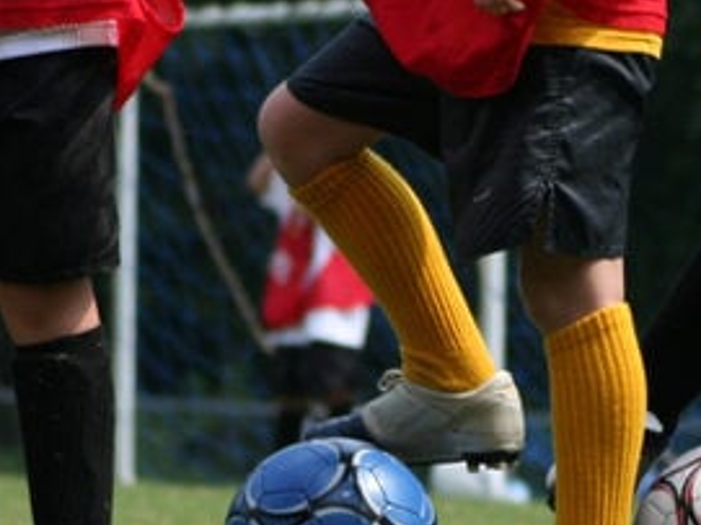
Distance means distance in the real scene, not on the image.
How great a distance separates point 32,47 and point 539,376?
2550 centimetres

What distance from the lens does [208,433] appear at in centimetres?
4287

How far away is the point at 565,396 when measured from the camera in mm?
10227

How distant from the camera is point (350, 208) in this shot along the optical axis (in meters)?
11.0

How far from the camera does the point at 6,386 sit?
5816 centimetres

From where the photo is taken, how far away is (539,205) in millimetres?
9746

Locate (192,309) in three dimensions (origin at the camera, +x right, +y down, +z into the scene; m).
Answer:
(-1.12, 0.33, 43.13)

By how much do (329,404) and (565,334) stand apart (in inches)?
701

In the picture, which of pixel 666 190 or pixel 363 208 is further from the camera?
pixel 666 190

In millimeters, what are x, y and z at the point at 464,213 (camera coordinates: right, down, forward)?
(187, -81, 9993)

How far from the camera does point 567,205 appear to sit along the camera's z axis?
978 centimetres

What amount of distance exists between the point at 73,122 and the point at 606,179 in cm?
91

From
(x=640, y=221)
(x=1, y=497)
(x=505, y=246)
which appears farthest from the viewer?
(x=640, y=221)

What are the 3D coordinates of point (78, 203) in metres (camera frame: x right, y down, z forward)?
(-0.45, -0.10, 10.11)

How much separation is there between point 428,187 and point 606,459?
2118 centimetres

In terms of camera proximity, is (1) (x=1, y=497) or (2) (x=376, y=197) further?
(1) (x=1, y=497)

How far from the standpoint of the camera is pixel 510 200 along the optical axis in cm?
976

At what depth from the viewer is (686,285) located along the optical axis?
1112cm

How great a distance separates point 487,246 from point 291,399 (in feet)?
60.4

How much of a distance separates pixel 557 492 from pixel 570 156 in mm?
739

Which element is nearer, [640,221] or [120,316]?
[120,316]

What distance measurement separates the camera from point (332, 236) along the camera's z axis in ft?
36.6

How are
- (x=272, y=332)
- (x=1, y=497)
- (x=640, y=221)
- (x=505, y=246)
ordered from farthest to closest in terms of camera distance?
(x=640, y=221) → (x=272, y=332) → (x=1, y=497) → (x=505, y=246)
